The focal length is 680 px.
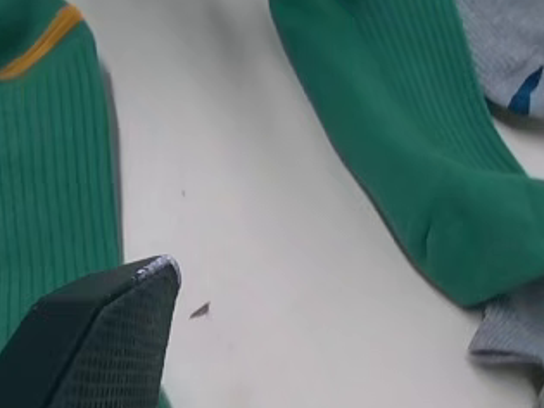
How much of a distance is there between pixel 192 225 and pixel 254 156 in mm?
38

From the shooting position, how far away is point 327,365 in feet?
0.672

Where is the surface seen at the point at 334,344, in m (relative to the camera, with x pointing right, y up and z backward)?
(0.019, -0.044, -0.209)

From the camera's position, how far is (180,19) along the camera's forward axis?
288 millimetres

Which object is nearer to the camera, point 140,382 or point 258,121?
point 140,382

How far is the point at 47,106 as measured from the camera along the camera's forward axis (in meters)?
0.243

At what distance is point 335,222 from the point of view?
0.238m

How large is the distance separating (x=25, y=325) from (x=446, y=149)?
0.635 ft

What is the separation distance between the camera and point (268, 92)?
0.891 feet

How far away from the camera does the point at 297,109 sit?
267mm

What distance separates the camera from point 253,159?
0.249m

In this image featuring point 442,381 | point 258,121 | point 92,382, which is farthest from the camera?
point 258,121

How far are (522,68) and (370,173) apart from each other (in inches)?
3.58

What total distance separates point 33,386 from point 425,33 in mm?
230

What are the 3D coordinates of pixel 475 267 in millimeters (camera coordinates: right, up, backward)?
(64, -20, -208)

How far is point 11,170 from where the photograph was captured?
0.743 feet

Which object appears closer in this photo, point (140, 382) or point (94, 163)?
point (140, 382)

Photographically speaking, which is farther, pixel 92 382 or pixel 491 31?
pixel 491 31

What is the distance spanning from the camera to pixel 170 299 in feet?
0.341

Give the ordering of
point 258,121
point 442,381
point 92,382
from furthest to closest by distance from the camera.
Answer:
point 258,121 > point 442,381 > point 92,382

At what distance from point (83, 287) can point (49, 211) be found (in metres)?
0.143

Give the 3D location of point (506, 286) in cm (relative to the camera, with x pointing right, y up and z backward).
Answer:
(7.2, -2.6, -20.2)

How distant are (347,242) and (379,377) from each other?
0.049 meters
